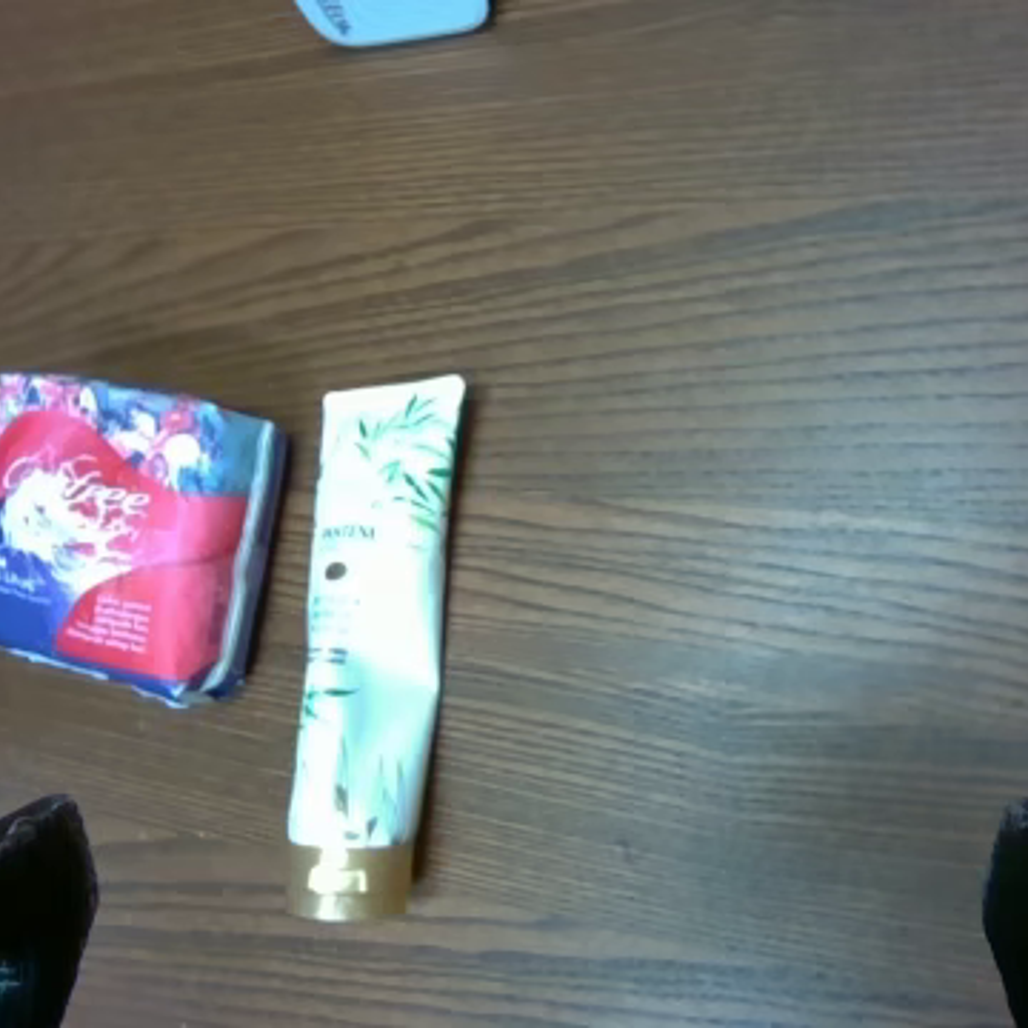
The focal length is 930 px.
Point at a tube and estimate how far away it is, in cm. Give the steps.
Position in the image: (392, 424)
Opposite edges: (349, 920), (395, 387)
Span in the image = sqrt((395 - 349)**2 + (920 - 387)**2) = 535 px
Actual span ~ 20.8 cm
Depth = focal length * actual span / span in the image = 930 * 20.8 / 535 = 36.2 cm
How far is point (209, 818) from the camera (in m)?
0.415
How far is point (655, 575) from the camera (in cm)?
36.2
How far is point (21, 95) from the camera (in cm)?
51.7
